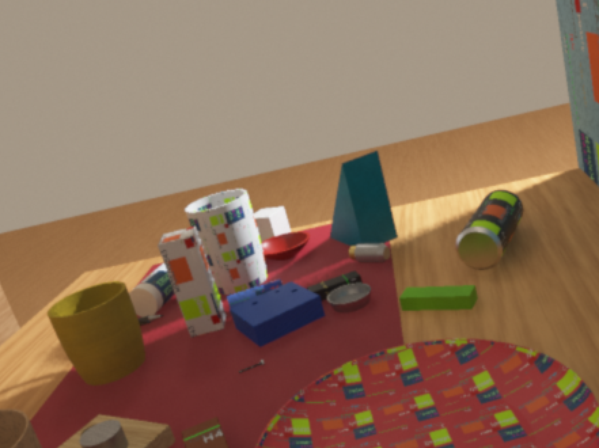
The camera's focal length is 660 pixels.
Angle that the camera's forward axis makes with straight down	74°
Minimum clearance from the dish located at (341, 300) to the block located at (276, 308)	0.4 inches
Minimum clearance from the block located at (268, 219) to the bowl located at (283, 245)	1.5 inches
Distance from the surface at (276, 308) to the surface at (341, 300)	3.1 inches
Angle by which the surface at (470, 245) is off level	90°
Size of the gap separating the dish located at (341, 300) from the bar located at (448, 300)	1.7 inches
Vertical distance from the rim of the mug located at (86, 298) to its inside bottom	3.2 inches
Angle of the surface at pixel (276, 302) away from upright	90°
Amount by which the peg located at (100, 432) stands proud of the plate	0.8 inches
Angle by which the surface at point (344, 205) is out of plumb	0°
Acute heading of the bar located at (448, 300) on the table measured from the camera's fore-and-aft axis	57°
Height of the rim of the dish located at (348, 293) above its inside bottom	0.4 inches
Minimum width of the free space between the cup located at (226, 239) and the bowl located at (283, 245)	0.3 inches
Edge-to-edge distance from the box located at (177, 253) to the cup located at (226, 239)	2.3 inches
